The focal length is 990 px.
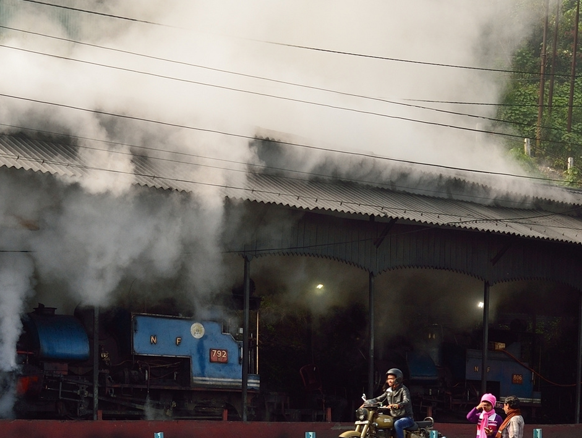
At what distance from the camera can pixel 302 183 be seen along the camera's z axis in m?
21.4

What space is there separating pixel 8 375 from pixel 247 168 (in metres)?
6.46

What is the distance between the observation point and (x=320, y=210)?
65.1ft

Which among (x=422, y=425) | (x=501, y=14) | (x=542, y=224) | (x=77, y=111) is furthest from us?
(x=501, y=14)

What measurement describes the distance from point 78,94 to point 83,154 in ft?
5.38

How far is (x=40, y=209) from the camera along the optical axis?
18026 millimetres

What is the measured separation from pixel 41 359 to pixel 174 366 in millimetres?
2711

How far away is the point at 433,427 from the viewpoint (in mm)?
17318

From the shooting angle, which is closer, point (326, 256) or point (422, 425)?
point (422, 425)

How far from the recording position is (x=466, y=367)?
24.5 meters

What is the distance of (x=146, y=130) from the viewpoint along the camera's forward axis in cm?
2021

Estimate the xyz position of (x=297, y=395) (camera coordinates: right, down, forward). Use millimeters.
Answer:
(154, 4371, 24482)

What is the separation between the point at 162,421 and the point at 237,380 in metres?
2.49

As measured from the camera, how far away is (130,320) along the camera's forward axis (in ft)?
61.8

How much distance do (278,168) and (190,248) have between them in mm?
3228

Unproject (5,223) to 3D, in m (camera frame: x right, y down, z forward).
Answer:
(-5.03, 0.09, 17.82)

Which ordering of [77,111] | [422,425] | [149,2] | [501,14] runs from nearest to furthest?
[422,425], [77,111], [149,2], [501,14]

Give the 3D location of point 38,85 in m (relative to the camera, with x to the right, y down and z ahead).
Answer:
(-4.74, -2.51, 18.97)

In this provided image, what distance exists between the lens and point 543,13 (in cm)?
4810

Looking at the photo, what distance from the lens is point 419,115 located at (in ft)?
100

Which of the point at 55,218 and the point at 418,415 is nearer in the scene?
the point at 55,218

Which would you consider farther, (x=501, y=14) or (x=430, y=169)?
(x=501, y=14)

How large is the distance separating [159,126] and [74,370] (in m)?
5.19
